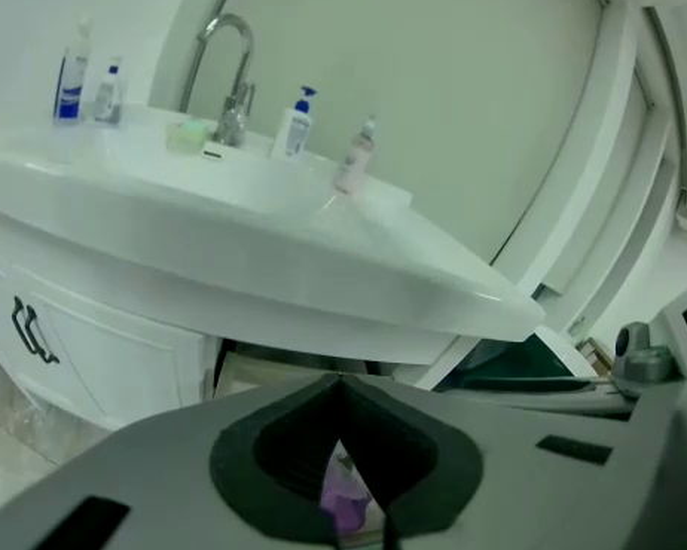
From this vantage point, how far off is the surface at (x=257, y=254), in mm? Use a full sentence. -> Relative to the camera, the surface at (x=257, y=254) sits at a depth of 121 millimeters.
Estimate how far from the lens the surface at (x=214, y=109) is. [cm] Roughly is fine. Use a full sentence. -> The surface at (x=214, y=109) is at a depth of 53 centimeters.
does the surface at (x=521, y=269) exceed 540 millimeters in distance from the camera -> yes
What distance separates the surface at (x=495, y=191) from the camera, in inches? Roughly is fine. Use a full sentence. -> Relative to the camera, the surface at (x=495, y=191) sits at a depth of 34 inches.
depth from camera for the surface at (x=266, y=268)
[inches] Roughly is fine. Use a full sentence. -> Relative to the camera, the surface at (x=266, y=268) sits at a depth of 5 inches.
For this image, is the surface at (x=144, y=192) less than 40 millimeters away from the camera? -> no
